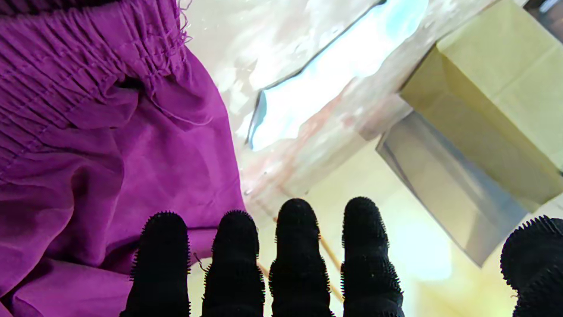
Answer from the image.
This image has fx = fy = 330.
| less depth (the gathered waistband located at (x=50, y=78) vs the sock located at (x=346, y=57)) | The gathered waistband |
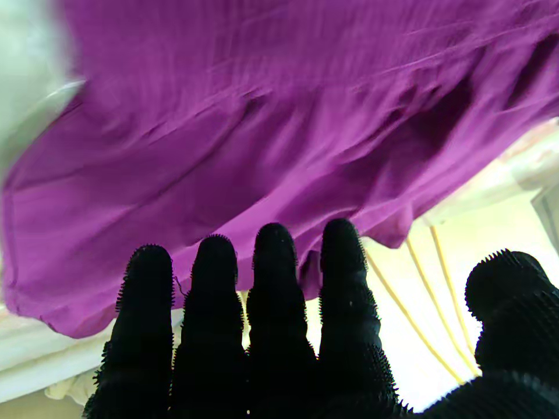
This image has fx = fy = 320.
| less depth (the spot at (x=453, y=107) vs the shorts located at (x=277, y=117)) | The shorts located at (x=277, y=117) |
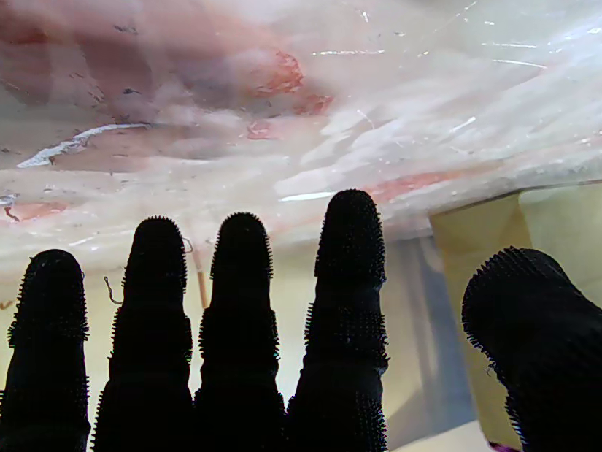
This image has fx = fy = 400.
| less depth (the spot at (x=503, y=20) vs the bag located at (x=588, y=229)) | The spot at (x=503, y=20) |
